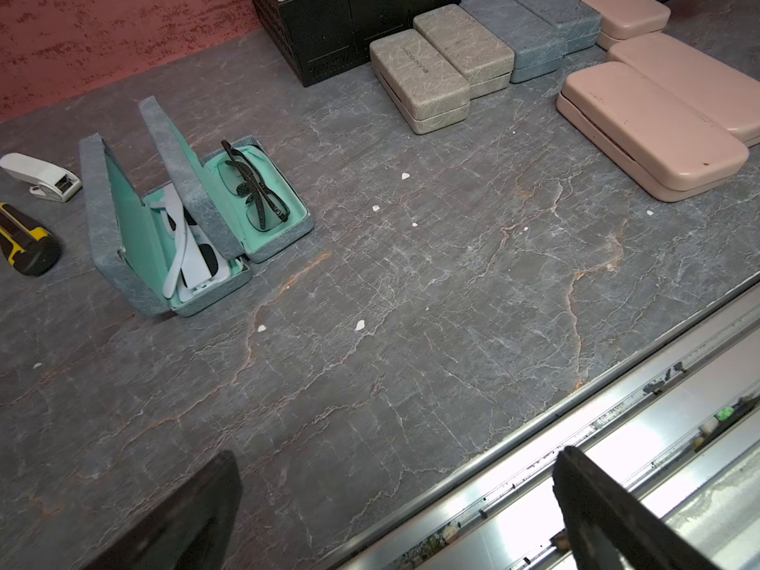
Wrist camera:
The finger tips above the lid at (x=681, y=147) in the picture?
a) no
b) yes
a
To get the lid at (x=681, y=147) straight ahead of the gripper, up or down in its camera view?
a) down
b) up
b
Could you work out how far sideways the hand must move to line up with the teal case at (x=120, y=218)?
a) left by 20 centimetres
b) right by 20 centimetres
a
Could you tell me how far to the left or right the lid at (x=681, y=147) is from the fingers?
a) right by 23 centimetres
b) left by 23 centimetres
a
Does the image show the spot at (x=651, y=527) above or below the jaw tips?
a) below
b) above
a
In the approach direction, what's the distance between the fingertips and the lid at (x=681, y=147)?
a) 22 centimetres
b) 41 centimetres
a
